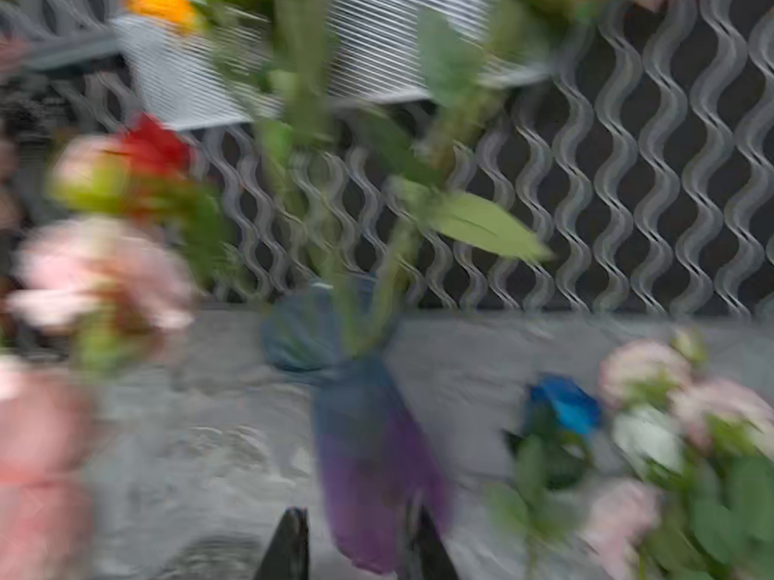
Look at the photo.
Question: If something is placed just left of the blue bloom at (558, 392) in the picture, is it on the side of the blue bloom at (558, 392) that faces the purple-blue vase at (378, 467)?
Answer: yes

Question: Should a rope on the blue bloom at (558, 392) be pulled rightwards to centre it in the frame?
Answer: no

